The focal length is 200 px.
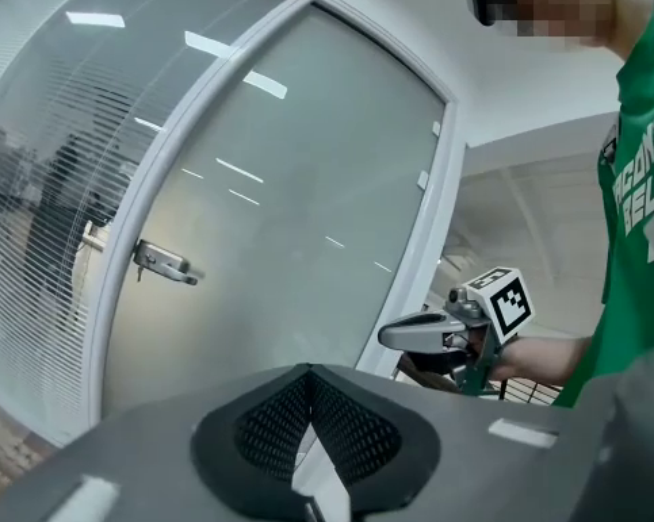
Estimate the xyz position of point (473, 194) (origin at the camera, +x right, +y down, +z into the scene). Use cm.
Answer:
(233.6, -106.9, 283.5)

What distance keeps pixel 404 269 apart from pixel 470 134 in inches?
35.81

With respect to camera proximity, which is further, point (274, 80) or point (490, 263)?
point (490, 263)

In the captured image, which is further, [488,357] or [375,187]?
[375,187]

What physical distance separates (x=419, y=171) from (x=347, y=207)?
1.366 feet

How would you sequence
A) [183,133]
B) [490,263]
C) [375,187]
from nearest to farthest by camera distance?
1. [183,133]
2. [375,187]
3. [490,263]

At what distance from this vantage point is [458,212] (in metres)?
3.408

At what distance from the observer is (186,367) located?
0.535 m

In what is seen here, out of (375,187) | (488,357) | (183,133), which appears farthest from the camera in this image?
(375,187)

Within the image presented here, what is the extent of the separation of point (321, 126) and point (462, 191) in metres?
3.202

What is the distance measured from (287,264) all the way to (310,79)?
70.1 cm

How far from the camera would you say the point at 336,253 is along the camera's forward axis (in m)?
0.713

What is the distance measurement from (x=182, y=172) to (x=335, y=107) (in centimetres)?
58.4

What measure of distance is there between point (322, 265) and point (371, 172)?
15.95 inches

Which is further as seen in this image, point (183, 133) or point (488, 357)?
point (183, 133)

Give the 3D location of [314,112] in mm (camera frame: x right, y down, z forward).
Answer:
(-37, -532, 640)

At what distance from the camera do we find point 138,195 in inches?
16.12

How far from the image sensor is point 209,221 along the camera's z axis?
55.1 cm

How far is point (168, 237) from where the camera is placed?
0.508 meters

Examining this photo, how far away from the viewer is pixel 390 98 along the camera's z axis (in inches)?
30.10

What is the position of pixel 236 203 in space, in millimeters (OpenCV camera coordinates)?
(-274, -177, 574)

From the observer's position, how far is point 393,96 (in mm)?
771

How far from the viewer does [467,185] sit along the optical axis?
274.7 cm
